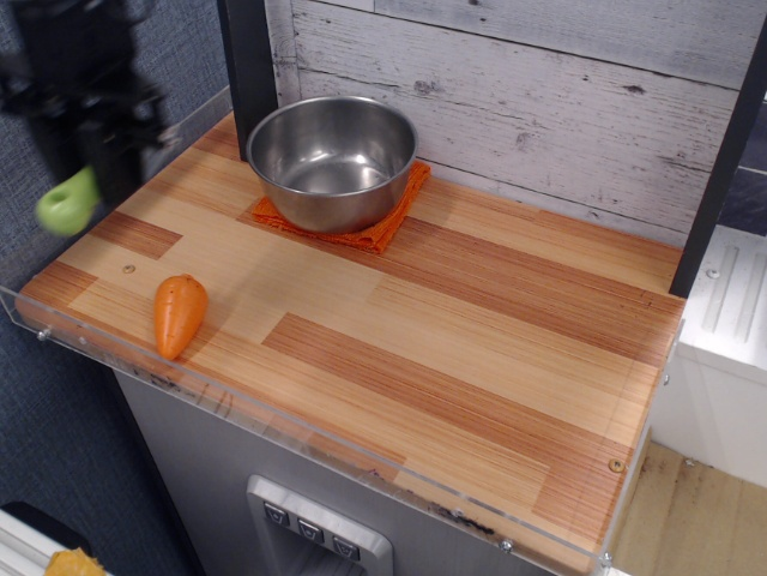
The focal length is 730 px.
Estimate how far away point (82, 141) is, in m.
0.376
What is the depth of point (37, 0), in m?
0.299
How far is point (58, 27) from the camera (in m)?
0.311
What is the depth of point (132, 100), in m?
0.328
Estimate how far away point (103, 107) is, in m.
0.341
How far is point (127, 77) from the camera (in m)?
0.340
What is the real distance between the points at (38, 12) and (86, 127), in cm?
5.3
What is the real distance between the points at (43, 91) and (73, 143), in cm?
2.9
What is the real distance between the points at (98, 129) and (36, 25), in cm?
4.9
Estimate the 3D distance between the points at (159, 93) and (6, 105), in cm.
9.5
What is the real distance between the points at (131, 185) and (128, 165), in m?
0.011
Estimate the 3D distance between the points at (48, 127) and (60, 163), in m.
0.020
